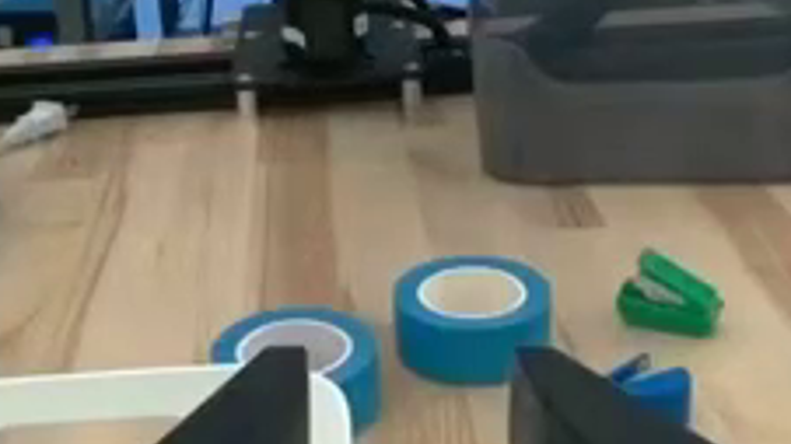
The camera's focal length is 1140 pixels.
The estimated width of the roll near (470, 309) is 58 mm.
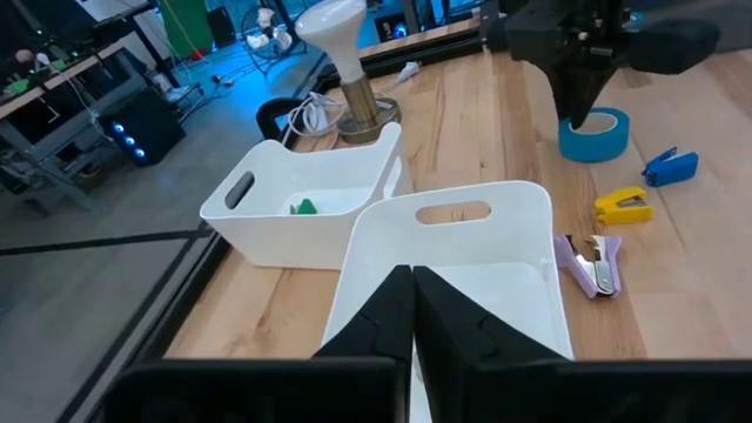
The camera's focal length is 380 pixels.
The estimated width of the small blue stapler near (672, 168) is 28 mm.
